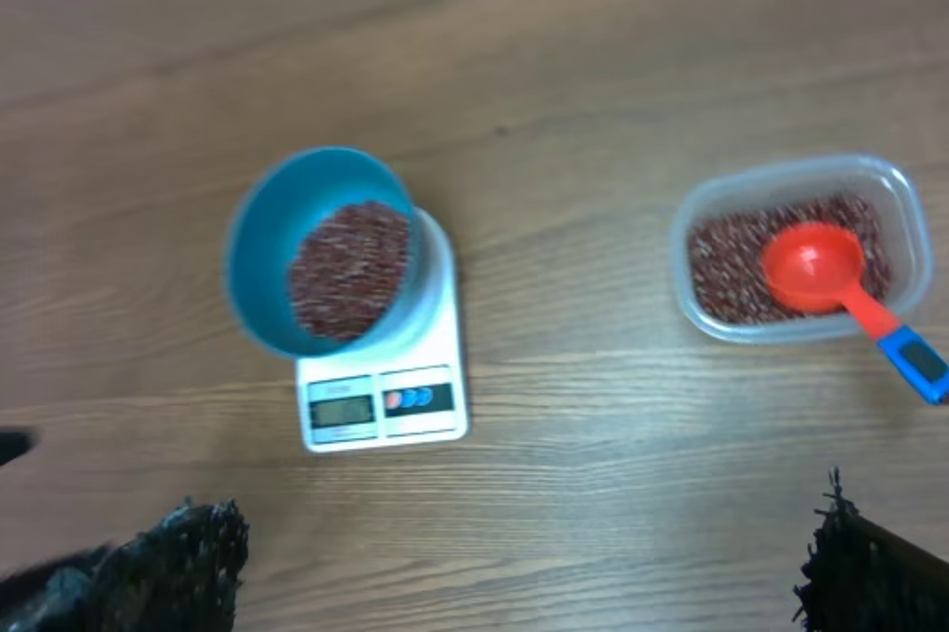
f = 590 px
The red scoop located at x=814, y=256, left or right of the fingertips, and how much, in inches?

7.6 to the right

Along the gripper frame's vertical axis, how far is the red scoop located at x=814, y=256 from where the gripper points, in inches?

2.2 down

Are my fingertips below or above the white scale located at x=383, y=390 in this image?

Below.

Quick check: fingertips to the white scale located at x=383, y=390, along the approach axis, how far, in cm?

36.6

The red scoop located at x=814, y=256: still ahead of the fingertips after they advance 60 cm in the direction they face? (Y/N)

N.

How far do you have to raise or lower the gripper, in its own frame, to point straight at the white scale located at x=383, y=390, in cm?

19.3 down

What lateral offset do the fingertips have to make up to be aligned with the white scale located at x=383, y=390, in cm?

13.2 to the left

